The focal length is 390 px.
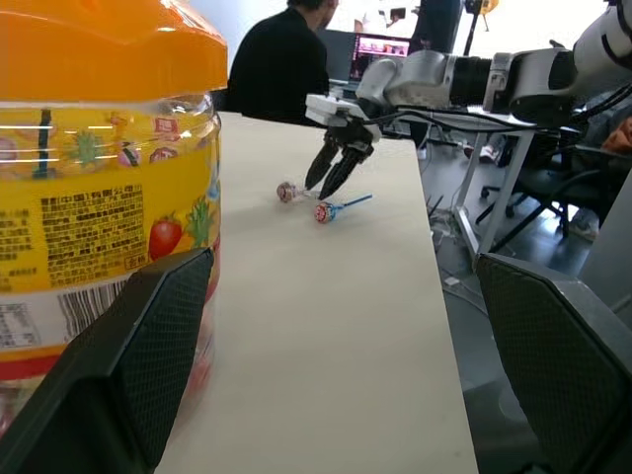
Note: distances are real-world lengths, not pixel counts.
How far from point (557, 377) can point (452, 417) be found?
20.0cm

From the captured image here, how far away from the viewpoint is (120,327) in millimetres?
62

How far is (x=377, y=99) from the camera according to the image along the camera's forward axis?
1.509 ft

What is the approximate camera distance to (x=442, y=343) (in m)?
0.307

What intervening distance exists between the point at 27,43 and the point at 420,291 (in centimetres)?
33.5

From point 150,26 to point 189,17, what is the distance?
21mm

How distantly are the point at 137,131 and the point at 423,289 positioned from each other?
1.012 feet

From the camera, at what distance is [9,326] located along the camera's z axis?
0.122 meters

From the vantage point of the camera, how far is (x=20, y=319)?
0.121 meters

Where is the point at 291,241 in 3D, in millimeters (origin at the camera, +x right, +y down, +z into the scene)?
(-26, 3, 422)

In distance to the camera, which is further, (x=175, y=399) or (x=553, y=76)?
(x=553, y=76)

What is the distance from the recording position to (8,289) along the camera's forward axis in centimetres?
11.5

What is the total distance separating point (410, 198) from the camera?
565 mm

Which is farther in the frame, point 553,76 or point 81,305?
point 553,76

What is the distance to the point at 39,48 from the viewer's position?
0.299ft

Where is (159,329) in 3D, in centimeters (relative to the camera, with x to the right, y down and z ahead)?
(-2.7, 1.6, 6.8)

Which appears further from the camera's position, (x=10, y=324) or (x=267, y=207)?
(x=267, y=207)
